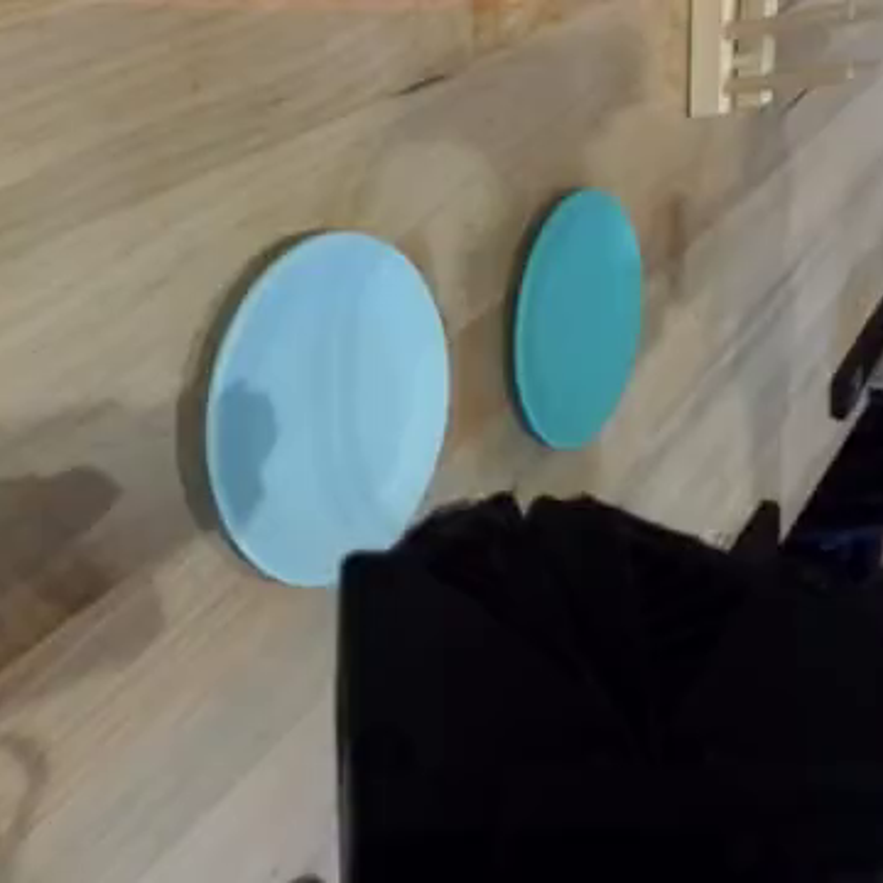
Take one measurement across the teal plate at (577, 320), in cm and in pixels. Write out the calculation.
Actual size ≈ 11.6 cm
Edges: (576, 190), (576, 447)
Size in pixels = 447 − 190 = 257 px
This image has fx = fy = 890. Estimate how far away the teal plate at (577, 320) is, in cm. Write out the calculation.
Distance from the camera = focal length × actual size / size in pixels = 890 × 11.6 / 257 = 40.2 cm
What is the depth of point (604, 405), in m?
0.435
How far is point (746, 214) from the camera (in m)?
0.555
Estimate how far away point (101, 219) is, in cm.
22.4
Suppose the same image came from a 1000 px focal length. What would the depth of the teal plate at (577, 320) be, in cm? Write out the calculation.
Distance from the camera = focal length × actual size / size in pixels = 1000 × 11.6 / 257 = 45.1 cm
